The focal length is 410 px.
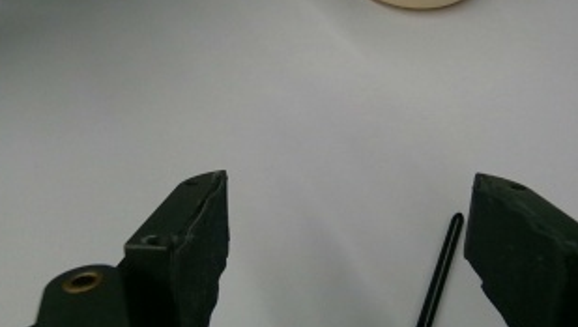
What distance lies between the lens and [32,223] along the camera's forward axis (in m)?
0.21

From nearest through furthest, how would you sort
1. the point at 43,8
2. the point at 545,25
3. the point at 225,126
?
the point at 225,126, the point at 545,25, the point at 43,8

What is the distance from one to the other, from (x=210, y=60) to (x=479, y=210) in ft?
0.73

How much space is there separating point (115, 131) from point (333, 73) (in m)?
0.14

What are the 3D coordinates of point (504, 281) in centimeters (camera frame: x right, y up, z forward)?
(4.5, -2.4, 8.2)

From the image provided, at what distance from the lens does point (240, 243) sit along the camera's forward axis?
195 mm

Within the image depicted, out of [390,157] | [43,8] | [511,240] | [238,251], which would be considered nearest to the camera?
[511,240]

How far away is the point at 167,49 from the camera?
0.945ft

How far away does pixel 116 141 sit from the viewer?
0.24 meters

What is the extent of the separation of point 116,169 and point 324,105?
0.12 meters

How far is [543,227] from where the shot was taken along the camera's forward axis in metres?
0.07

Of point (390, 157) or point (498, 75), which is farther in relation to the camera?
point (498, 75)

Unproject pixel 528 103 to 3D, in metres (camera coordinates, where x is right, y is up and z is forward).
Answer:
(0.137, 0.034, 0.226)

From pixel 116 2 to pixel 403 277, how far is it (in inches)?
11.82

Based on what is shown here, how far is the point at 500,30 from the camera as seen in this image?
0.27m

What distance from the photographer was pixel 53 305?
62mm

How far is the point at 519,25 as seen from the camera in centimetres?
26.6

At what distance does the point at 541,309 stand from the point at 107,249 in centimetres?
18.8

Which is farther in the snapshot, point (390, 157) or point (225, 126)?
point (225, 126)

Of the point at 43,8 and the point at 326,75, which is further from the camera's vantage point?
the point at 43,8

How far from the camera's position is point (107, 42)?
0.985 feet

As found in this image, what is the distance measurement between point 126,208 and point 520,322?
189mm

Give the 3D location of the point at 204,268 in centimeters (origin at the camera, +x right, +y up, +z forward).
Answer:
(-1.6, -2.1, 8.1)
